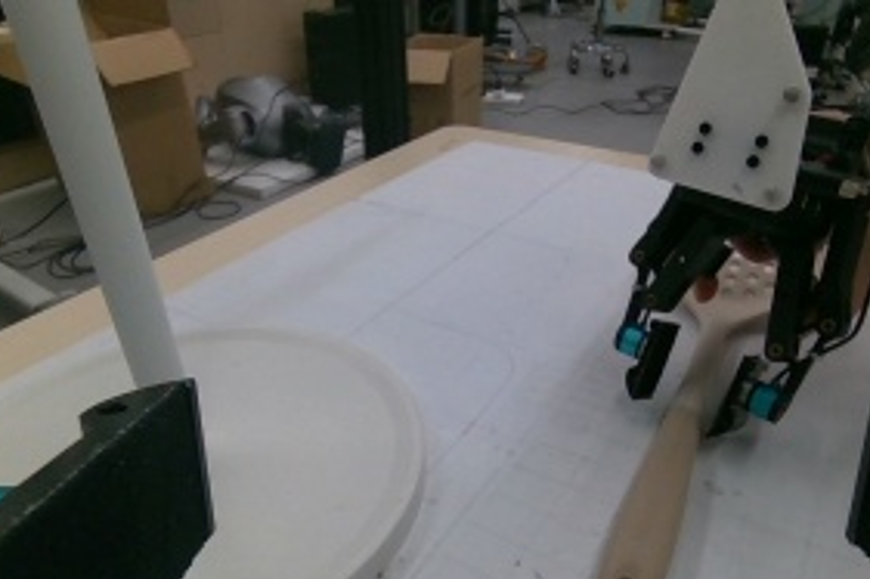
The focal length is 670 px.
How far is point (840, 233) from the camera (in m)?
0.27
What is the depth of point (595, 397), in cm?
34.5
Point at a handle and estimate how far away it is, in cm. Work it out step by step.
Location: (651, 515)
Edges: (621, 508), (679, 528)
Apparent span = sqrt((679 - 621)^2 + (528 - 508)^2) = 61 px
Actual span: about 2.3 cm
Distance = focal length * actual span / apparent span = 670 * 2.3 / 61 = 25.3 cm
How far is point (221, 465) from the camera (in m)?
0.29
